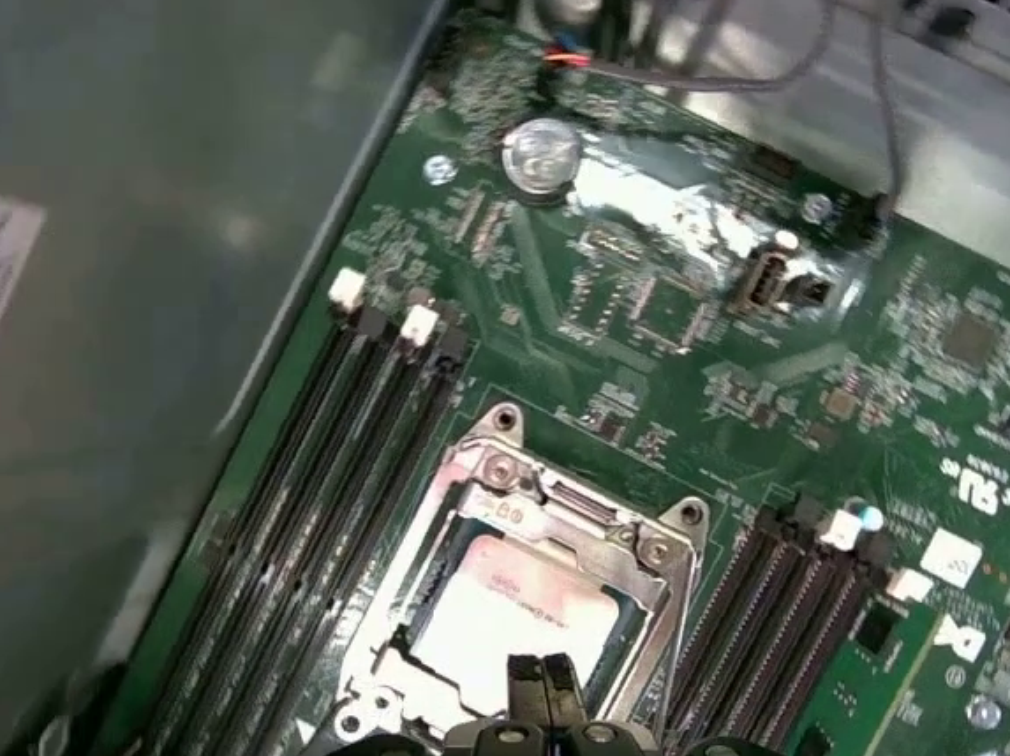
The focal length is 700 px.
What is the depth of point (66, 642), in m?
0.165
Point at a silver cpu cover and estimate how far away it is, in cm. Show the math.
Position in the image: (517, 559)
Edge pixels: (395, 557), (648, 681)
Apparent span = sqrt((648 - 395)^2 + (681 - 557)^2) = 282 px
Physical span ≈ 7.5 cm
Depth = focal length * physical span / apparent span = 700 * 7.5 / 282 = 18.6 cm
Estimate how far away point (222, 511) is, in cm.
19.2
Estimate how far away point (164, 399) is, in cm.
15.0
